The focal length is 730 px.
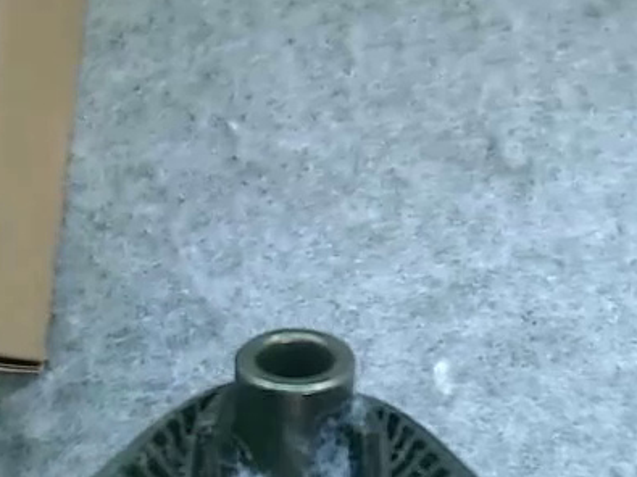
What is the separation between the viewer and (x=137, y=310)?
0.677 feet

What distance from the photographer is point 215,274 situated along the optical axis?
0.207 m

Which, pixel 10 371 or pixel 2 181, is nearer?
pixel 2 181

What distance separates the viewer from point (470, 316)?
0.200 meters

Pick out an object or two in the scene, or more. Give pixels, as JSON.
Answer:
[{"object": "black sleeve", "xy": [292, 374]}]

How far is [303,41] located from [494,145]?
65 millimetres

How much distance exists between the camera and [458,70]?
217 mm

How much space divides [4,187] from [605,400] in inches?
6.41

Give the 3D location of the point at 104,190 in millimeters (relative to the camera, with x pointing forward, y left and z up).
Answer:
(215, 63, 14)

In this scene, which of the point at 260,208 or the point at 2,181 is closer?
the point at 2,181

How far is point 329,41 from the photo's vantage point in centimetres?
22.2

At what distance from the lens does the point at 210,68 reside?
22.2 cm

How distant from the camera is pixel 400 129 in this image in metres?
0.214

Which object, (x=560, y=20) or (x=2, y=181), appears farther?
(x=560, y=20)

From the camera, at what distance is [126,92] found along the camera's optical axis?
0.222 meters

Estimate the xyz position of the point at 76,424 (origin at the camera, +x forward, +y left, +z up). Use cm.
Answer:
(20.0, 6.7, -5.1)

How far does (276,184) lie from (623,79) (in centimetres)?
10.6

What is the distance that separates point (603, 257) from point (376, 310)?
6.5 centimetres
